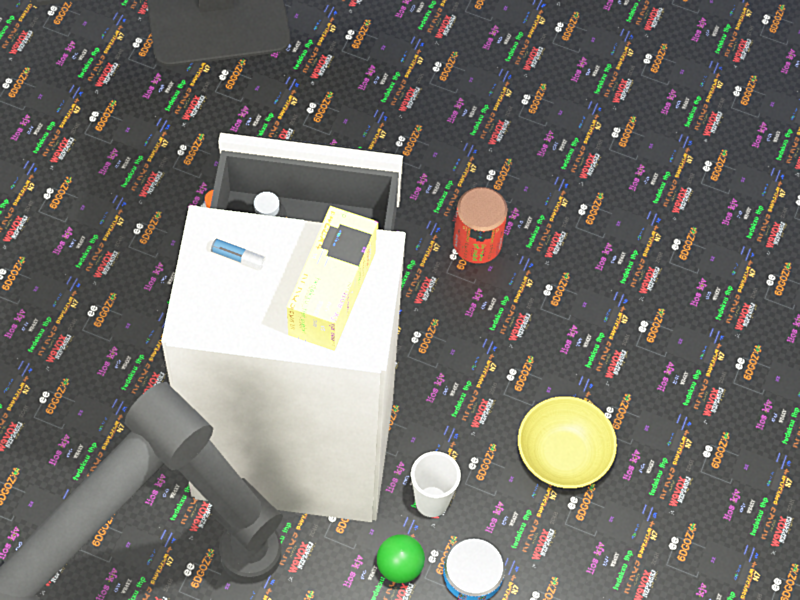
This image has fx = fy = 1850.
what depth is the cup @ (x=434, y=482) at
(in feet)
8.6
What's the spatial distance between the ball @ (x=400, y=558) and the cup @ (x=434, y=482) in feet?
0.5
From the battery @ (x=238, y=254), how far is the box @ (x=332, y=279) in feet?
0.5
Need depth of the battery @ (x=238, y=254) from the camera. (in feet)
7.2
